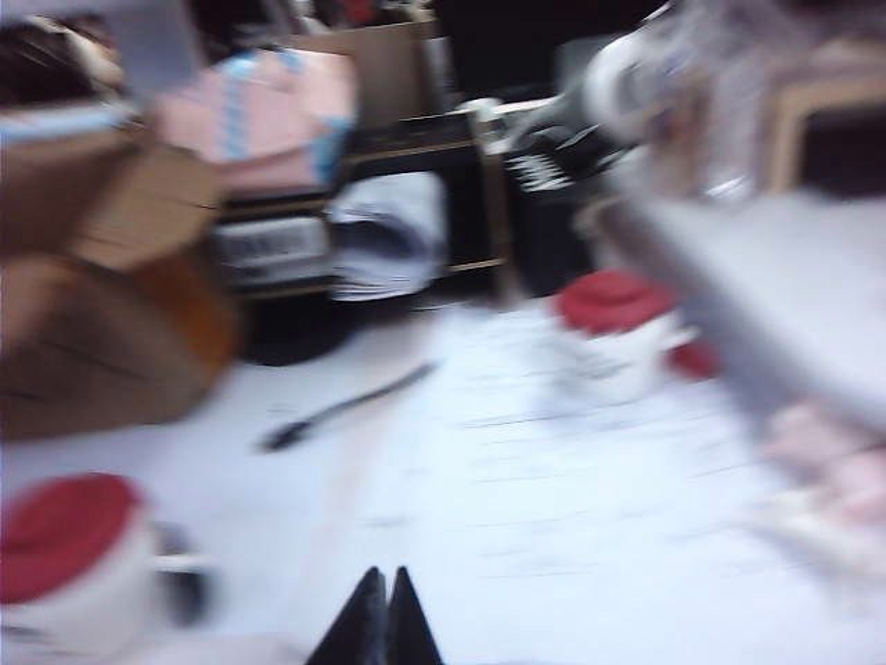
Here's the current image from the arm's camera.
| the torn brown cardboard box near 121,326 offset left or right (inches; use signs: + is right) | -7 |
| the torn brown cardboard box near 121,326 observed depth (inches) | 14 |
